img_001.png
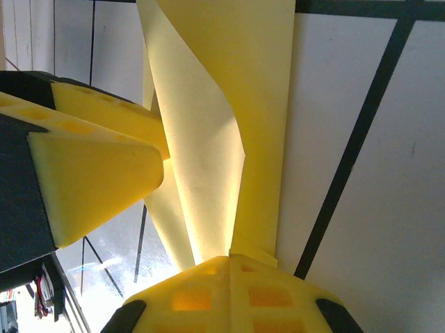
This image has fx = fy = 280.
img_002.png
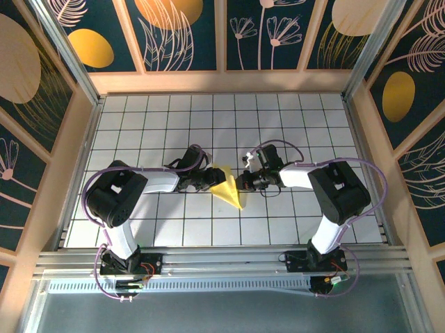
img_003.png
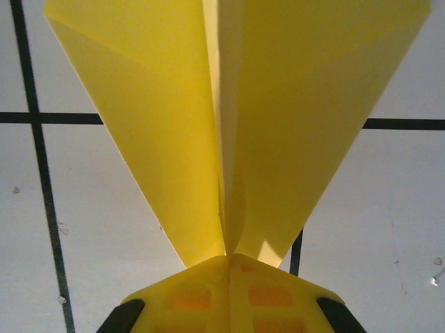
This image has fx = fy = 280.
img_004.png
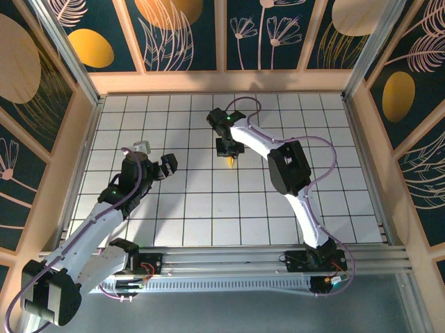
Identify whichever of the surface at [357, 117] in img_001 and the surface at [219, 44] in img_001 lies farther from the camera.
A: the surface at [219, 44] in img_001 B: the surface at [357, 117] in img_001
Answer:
A
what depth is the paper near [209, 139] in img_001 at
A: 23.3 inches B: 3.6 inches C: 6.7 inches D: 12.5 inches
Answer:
B
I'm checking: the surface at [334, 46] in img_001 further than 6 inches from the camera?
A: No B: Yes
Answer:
A
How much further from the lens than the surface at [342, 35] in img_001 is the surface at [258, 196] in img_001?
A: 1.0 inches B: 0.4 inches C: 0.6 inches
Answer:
A
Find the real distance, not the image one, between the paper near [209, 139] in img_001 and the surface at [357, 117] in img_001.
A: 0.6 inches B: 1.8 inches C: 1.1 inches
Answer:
B
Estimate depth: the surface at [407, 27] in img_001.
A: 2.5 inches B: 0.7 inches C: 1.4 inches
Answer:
A
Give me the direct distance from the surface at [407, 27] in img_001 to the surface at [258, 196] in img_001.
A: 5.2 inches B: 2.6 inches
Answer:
B
